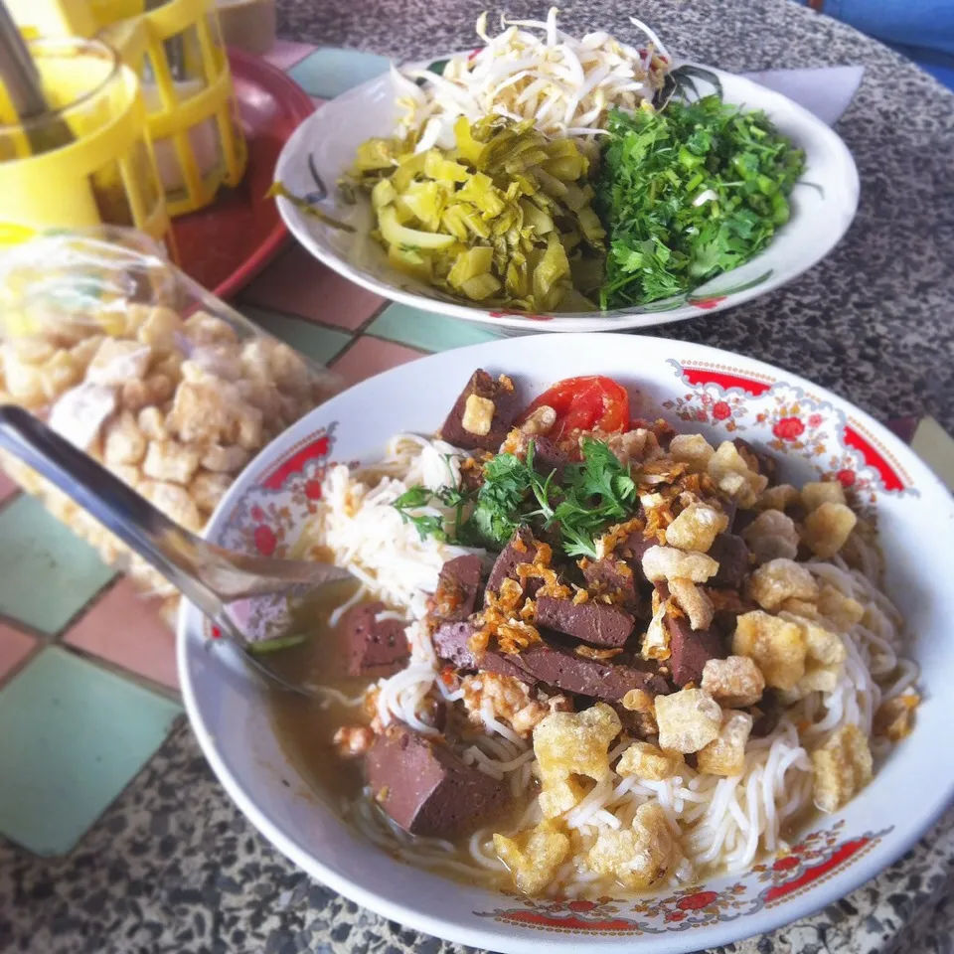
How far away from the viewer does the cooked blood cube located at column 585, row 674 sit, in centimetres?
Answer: 32.8
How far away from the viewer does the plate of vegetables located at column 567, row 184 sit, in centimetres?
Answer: 46.0
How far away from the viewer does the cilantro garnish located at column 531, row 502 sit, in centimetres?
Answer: 35.9
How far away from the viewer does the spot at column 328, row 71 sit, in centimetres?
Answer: 59.6
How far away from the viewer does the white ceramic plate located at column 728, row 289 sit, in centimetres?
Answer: 42.1
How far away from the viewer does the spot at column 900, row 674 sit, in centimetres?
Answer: 34.1
